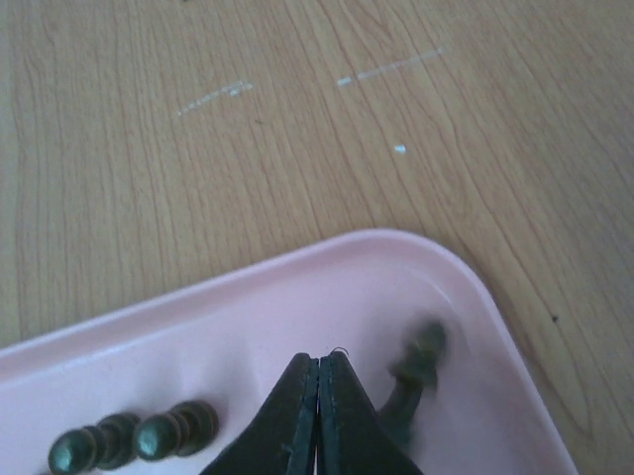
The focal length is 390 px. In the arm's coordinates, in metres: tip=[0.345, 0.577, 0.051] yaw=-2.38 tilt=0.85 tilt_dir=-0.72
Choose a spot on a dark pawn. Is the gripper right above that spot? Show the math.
Dark pawn: at (181, 430)
Where the gripper would land: (331, 379)
Error right in the image ≈ -0.038 m
Error up in the image ≈ -0.014 m
Image right, in the arm's axes = (cos(yaw), sin(yaw)) = (cos(-2.38), sin(-2.38)) = (-0.724, -0.690)
Image up, in the arm's axes = (-sin(yaw), cos(yaw)) = (0.690, -0.724)
Move = error right × image right + error up × image up = -0.038 × (-0.724, -0.690) + (-0.014) × (0.690, -0.724) = (0.018, 0.036) m
Target = tip + move = (0.345, 0.577) + (0.018, 0.036) = (0.363, 0.613) m
Distance to move = √(0.018² + 0.036²) = 0.040 m
Lined up (within 0.02 m)? 0.040 ≥ 0.02, so no
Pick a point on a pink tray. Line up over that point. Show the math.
Pink tray: at (216, 340)
Where the gripper would land: (331, 379)
Error right in the image ≈ -0.037 m
Error up in the image ≈ 0.012 m
Image right, in the arm's axes = (cos(yaw), sin(yaw)) = (cos(-2.38), sin(-2.38)) = (-0.724, -0.690)
Image up, in the arm's axes = (-sin(yaw), cos(yaw)) = (0.690, -0.724)
Move = error right × image right + error up × image up = -0.037 × (-0.724, -0.690) + 0.012 × (0.690, -0.724) = (0.035, 0.017) m
Target = tip + move = (0.345, 0.577) + (0.035, 0.017) = (0.380, 0.594) m
Distance to move = √(0.035² + 0.017²) = 0.039 m
Lined up already (within 0.02 m)? 0.039 ≥ 0.02, so no
